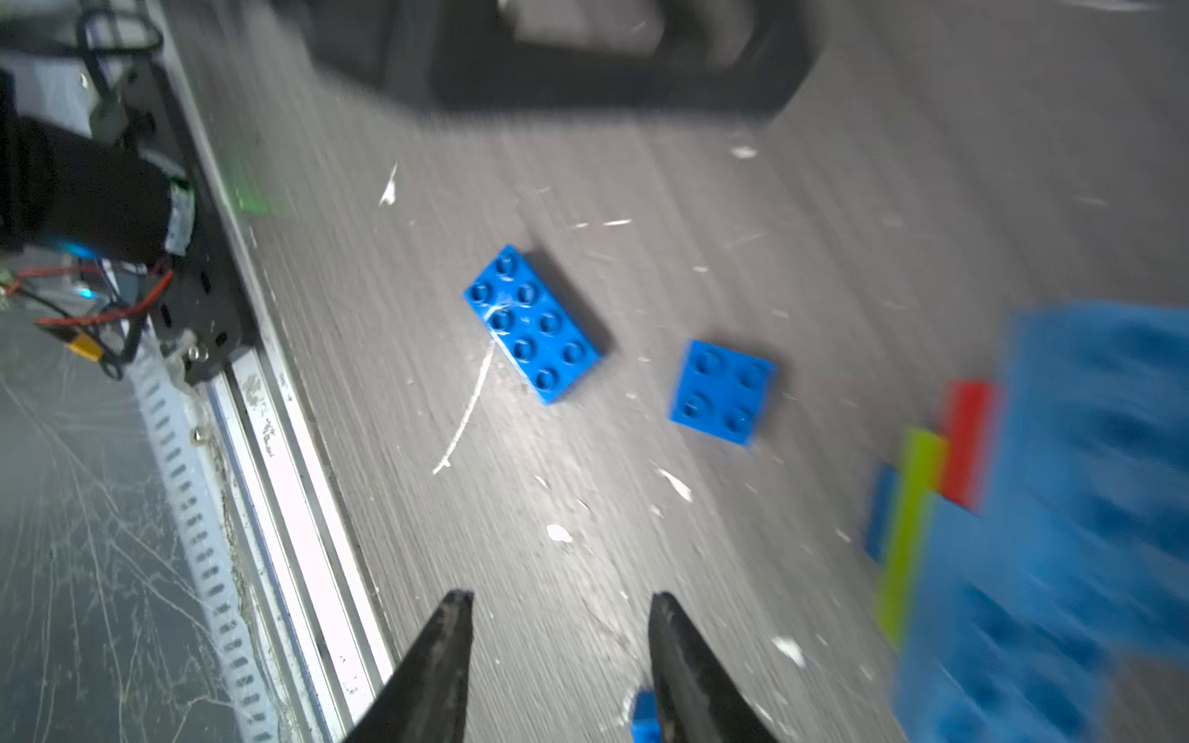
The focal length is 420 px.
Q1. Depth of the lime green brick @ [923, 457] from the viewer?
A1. 13.2 centimetres.

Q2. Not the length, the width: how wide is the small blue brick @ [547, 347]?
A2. 3.2 centimetres.

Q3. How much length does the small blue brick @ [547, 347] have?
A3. 6.2 centimetres.

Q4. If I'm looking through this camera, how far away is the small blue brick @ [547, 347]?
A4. 18.0 centimetres.

